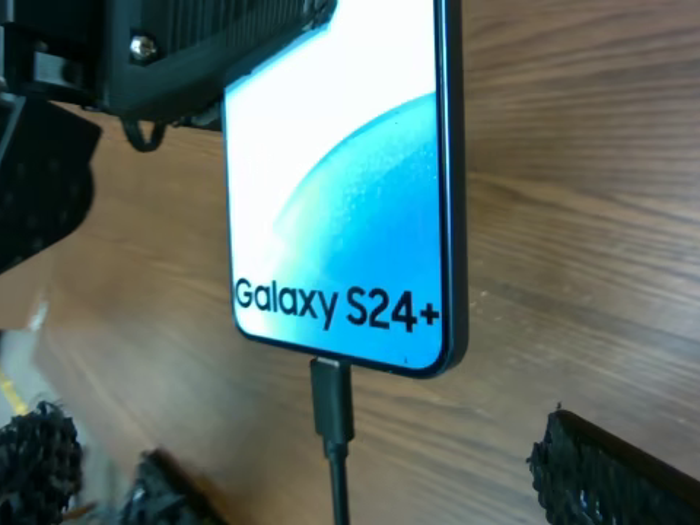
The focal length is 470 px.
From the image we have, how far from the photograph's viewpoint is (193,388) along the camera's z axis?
50.4cm

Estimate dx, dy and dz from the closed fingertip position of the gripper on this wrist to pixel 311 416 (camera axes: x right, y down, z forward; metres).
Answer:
(-0.027, 0.099, 0.315)

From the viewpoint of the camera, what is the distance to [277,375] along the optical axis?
1.440 feet

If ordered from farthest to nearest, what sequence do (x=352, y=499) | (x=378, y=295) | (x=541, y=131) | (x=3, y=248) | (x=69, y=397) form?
1. (x=69, y=397)
2. (x=352, y=499)
3. (x=541, y=131)
4. (x=3, y=248)
5. (x=378, y=295)

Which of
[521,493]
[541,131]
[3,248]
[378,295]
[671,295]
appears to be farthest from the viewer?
[541,131]

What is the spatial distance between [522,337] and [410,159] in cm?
26.1

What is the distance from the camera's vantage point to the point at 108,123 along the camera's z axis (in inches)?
28.61

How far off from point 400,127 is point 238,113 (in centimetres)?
5.5

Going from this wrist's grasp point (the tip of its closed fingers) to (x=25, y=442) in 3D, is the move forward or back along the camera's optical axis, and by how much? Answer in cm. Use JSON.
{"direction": "back", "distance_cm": 2.0}

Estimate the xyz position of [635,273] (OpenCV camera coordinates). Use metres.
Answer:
(0.169, 0.006, 0.293)

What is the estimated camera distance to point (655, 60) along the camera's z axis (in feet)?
0.999

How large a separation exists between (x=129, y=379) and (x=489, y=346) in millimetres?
456

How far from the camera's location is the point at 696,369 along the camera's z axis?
0.886 ft

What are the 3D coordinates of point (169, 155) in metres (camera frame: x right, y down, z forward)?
(-0.236, -0.141, 0.603)

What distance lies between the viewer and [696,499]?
6.5 cm

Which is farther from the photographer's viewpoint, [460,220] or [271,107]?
[271,107]

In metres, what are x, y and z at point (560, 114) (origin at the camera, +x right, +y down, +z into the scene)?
(0.143, -0.101, 0.332)

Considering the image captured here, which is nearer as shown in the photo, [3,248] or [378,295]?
[378,295]

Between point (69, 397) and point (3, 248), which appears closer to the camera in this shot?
point (3, 248)

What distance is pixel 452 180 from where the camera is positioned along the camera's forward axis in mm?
91

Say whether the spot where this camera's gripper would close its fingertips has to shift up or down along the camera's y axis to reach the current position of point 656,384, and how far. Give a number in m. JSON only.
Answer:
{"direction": "down", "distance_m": 0.034}

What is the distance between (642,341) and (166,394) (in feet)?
1.515

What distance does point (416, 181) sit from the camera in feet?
0.306

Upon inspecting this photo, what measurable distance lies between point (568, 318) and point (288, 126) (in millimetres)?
255

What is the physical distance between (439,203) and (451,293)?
0.017 meters

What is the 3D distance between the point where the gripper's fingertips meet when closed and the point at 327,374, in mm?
23

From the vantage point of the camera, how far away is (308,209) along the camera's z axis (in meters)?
0.113
